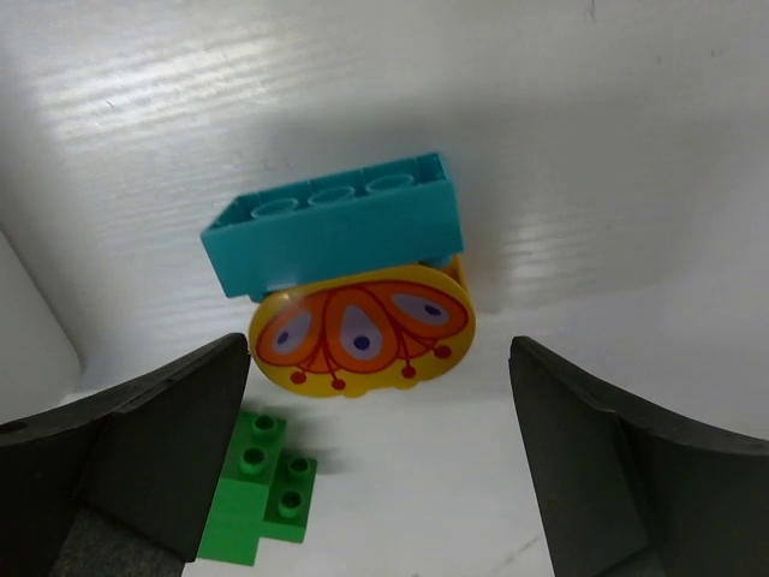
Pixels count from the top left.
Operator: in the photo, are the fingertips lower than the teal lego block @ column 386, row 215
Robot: yes
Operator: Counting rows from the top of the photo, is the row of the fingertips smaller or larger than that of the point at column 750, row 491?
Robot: smaller
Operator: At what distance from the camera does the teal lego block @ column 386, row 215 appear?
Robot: 11.3 cm
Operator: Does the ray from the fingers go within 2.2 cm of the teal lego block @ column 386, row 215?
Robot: no
